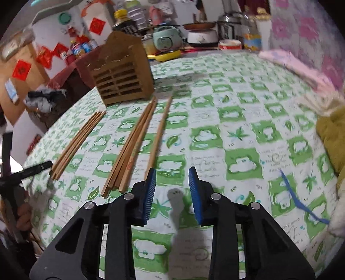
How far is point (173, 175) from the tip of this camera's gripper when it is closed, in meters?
0.02

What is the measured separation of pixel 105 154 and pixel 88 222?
169 mm

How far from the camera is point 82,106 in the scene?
432 mm

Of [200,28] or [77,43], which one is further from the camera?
[77,43]

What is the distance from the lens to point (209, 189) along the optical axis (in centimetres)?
8.2

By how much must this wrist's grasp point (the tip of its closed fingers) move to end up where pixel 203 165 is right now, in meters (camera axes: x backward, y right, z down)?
(-0.019, 0.035, -0.005)

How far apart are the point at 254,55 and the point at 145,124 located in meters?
0.63

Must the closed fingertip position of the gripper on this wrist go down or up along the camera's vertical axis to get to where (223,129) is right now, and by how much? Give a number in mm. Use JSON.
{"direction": "up", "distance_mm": 48}

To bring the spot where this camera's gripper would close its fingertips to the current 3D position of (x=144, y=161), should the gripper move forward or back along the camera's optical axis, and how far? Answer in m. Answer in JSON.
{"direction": "forward", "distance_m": 0.043}

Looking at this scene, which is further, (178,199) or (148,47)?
(148,47)

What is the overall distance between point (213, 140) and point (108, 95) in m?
0.30

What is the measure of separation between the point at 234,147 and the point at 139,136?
143 mm

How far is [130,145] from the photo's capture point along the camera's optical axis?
0.20 metres

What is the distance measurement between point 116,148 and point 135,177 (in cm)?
7.4

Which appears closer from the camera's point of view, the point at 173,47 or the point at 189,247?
the point at 189,247

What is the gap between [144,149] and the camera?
0.19m

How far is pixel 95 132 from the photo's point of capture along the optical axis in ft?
0.84

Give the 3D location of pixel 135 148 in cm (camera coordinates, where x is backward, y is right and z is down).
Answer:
(-19.1, -5.4, 1.6)

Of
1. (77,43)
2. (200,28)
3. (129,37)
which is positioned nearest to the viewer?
(129,37)

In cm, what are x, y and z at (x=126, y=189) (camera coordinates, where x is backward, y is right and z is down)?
(-14.7, -5.6, 6.3)

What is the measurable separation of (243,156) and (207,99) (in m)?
0.14

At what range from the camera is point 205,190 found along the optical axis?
8.2 cm

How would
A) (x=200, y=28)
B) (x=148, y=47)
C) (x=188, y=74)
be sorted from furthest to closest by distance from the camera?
(x=148, y=47) → (x=200, y=28) → (x=188, y=74)

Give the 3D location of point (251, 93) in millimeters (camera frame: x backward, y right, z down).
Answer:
(-232, 165, -93)

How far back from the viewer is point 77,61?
1168 mm

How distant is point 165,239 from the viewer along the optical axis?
0.10 meters

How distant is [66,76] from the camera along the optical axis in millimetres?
1238
